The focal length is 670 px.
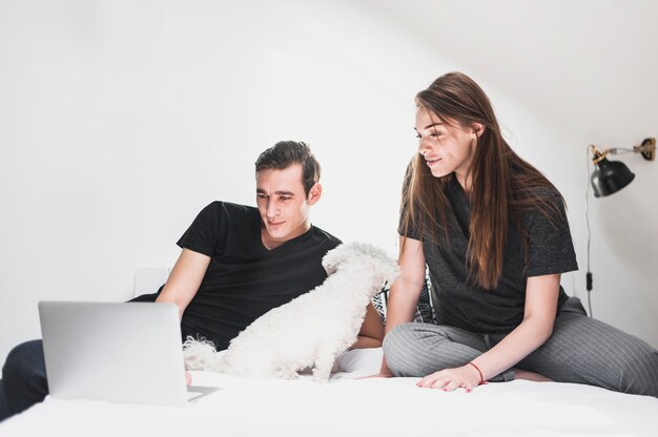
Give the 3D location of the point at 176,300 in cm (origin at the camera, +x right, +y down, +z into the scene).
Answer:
(-41, 22, 182)

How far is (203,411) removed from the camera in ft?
3.57

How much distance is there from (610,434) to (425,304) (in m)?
1.08

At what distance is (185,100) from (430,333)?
1.50m

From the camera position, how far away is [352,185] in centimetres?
268

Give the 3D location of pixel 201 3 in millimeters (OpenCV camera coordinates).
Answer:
(-504, -849, 2652)

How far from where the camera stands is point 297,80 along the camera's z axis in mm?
2684

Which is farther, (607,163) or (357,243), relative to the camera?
(607,163)

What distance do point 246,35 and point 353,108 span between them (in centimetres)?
52

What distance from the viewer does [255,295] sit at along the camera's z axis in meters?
1.89

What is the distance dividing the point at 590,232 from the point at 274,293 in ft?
5.18

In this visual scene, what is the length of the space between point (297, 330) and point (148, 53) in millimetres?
1548

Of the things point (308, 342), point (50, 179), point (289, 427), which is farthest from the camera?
point (50, 179)

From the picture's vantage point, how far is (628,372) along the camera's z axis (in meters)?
1.50

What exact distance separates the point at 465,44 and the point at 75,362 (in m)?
2.12

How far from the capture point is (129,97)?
2.61m

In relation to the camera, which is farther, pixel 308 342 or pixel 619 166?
pixel 619 166

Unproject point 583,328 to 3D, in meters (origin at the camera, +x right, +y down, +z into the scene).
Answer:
(0.62, 0.27, 1.62)

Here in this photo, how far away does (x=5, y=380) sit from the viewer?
1460 mm

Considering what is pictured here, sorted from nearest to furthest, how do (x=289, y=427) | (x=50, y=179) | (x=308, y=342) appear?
(x=289, y=427)
(x=308, y=342)
(x=50, y=179)

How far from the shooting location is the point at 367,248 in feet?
5.57

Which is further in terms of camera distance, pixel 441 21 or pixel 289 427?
pixel 441 21

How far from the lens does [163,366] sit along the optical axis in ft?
3.69
